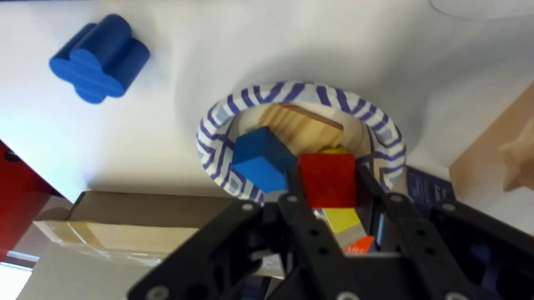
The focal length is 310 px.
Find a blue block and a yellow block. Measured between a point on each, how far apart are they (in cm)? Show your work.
Blue block: at (262, 159), depth ≈ 20.6 cm
Yellow block: at (342, 217), depth ≈ 22.2 cm
Gap in the image plane ≈ 7.2 cm
Depth gap = 22.2 - 20.6 = 1.6 cm
Straight-line distance = √(gap in the image plane² + depth gap²) = √(7.2² + 1.6²) = 7.4 cm
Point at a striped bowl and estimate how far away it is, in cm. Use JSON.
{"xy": [217, 133], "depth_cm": 20.8}
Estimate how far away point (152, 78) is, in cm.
22.2
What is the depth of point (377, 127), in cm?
17.8
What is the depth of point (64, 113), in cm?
26.5
